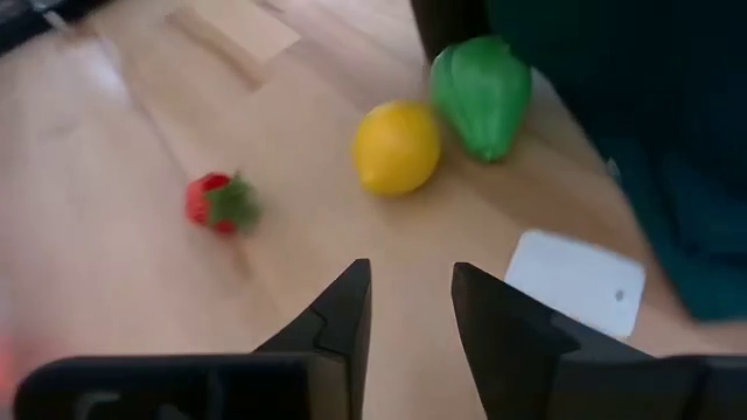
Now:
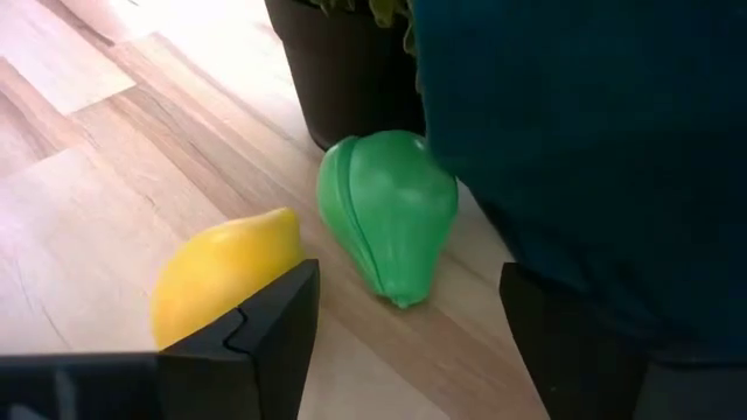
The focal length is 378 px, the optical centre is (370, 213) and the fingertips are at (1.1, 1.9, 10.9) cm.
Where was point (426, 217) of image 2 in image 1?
[504, 93]
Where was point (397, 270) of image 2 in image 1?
[484, 128]
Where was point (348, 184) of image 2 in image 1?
[451, 75]
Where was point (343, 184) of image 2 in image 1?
[448, 75]
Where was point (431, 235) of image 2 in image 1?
[508, 104]
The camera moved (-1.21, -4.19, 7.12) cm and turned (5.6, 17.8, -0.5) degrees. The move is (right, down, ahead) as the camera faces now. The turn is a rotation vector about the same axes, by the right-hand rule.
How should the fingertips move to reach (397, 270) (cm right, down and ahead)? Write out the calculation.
In image 1: (484, 128)
Lens distortion: small
Corrected for the turn = (484, 128) rotated by (-5.6, -17.8, 0.5) degrees = (363, 170)
Disparity in y = 170 − 270 = -100 px
Pixels from centre = 170 − 213 = -43 px
Depth = (focal length × move down − pixels from centre × move ahead) / disparity = (378 × (-4.19) − (-43) × 7.12) / (-100) = (-1583.82 − (-306.16)) / (-100) = -1277.66 / (-100) = 12.8 cm
Right of the camera = (x − centre x) × depth / focal length = (397 − 370) × 12.8 / 378 = 0.9 cm
Down from the camera = (y − centre y) × depth / focal length = (270 − 213) × 12.8 / 378 = 1.9 cm
From the fingertips = (right, down, depth) − fingertips = (0.9, 1.9, 12.8) − (1.1, 1.9, 10.9) = (-0.2, 0.0, 1.9) cm
Is that point where the fingertips would close? no
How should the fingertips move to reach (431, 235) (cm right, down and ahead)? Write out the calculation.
In image 1: (508, 104)
Lens distortion: small
Corrected for the turn = (508, 104) rotated by (-5.6, -17.8, 0.5) degrees = (384, 149)
Disparity in y = 149 − 235 = -86 px
Pixels from centre = 149 − 213 = -64 px
Depth = (focal length × move down − pixels from centre × move ahead) / disparity = (378 × (-4.19) − (-64) × 7.12) / (-86) = (-1583.82 − (-455.68)) / (-86) = -1128.14 / (-86) = 13.1 cm
Right of the camera = (x − centre x) × depth / focal length = (431 − 370) × 13.1 / 378 = 2.1 cm
Down from the camera = (y − centre y) × depth / focal length = (235 − 213) × 13.1 / 378 = 0.8 cm
From the fingertips = (right, down, depth) − fingertips = (2.1, 0.8, 13.1) − (1.1, 1.9, 10.9) = (1.0, -1.1, 2.2) cm
Is that point where the fingertips would close? no
